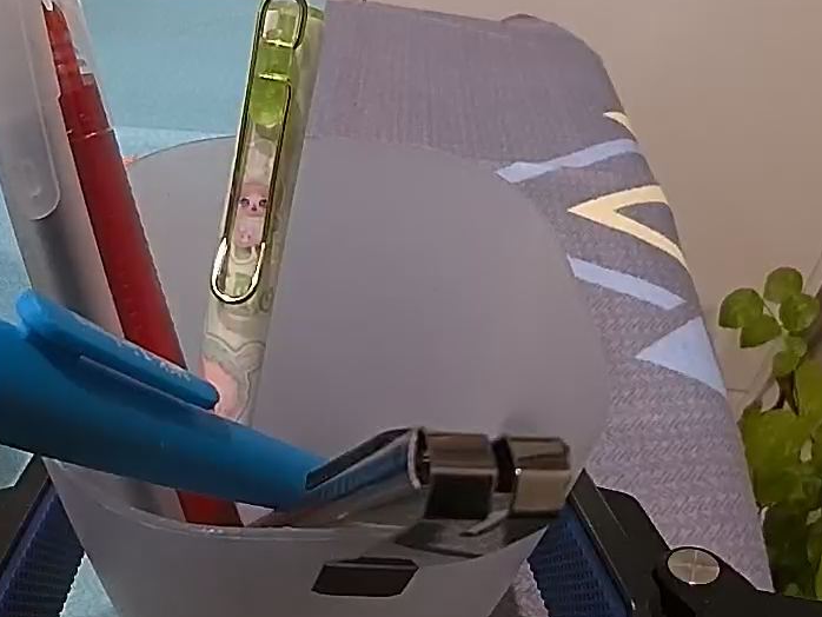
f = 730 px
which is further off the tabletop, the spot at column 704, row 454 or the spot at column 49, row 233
the spot at column 49, row 233
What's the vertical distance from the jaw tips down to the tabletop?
4.3 cm
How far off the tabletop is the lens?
15.0 cm
